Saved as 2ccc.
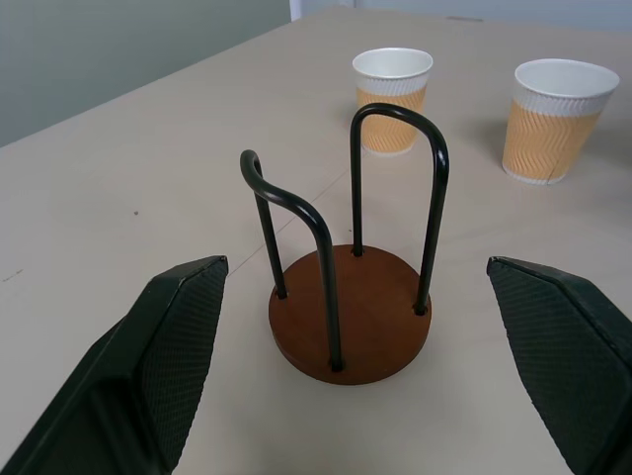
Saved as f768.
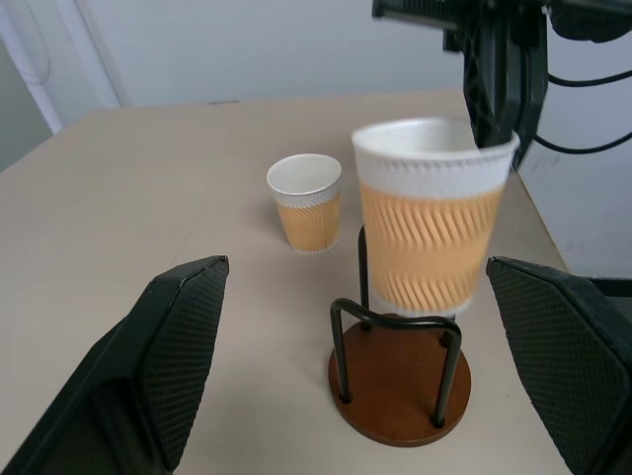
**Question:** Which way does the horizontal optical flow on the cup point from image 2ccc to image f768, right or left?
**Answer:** left

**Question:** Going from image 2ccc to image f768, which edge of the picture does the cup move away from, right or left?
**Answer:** right

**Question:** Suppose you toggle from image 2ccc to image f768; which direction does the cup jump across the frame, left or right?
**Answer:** left

